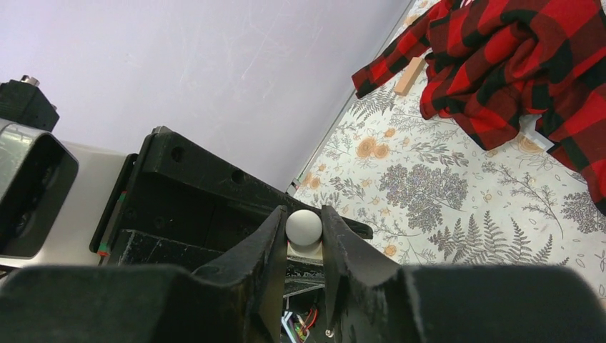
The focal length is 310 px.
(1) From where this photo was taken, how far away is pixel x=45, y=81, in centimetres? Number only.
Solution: 51.5
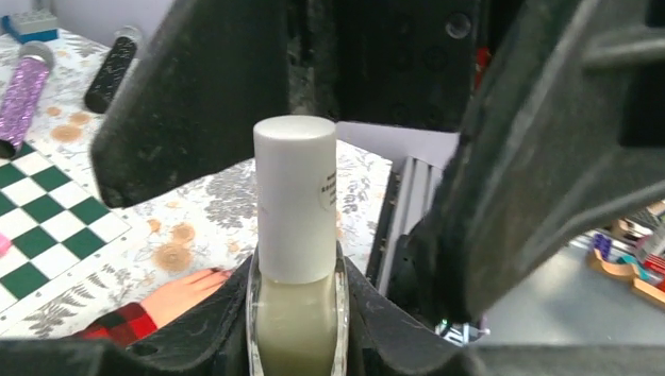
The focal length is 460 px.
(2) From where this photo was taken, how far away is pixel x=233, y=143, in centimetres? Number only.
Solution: 10.2
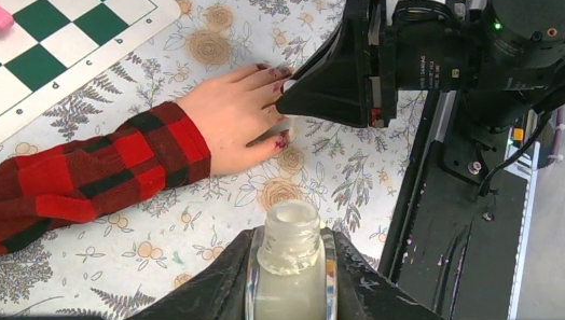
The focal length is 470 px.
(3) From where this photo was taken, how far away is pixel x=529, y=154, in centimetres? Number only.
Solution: 53.1
